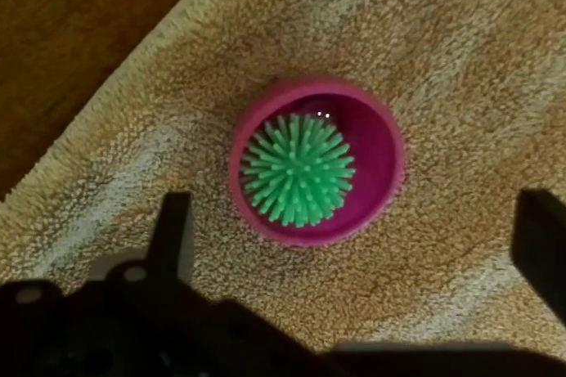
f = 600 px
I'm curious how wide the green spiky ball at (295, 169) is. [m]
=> 0.04
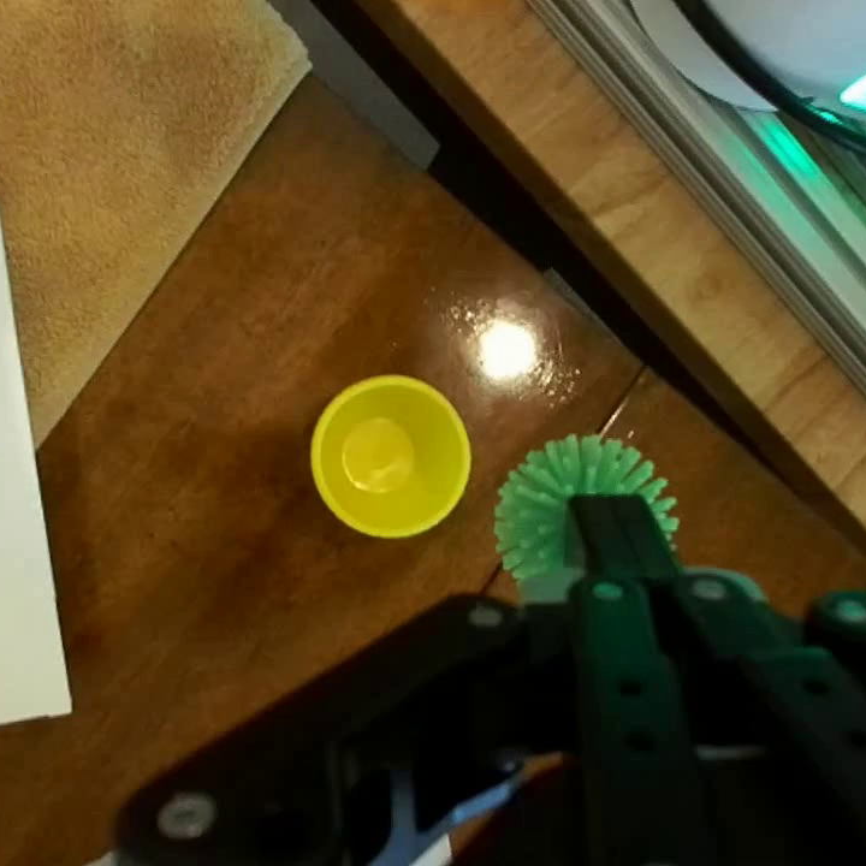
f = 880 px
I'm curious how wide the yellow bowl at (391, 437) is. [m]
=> 0.06
